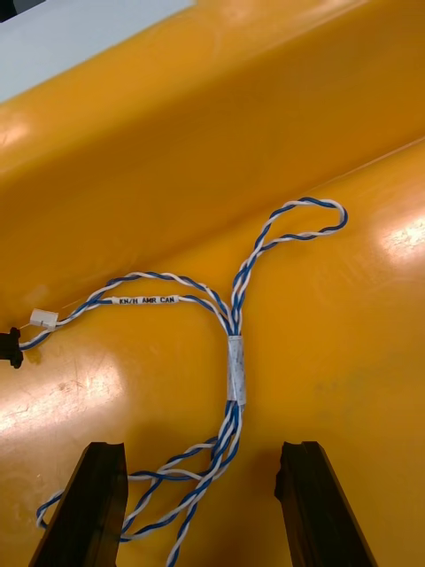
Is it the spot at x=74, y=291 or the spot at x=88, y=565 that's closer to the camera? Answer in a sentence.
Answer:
For the spot at x=74, y=291 versus the spot at x=88, y=565, closer to the camera is the spot at x=88, y=565.
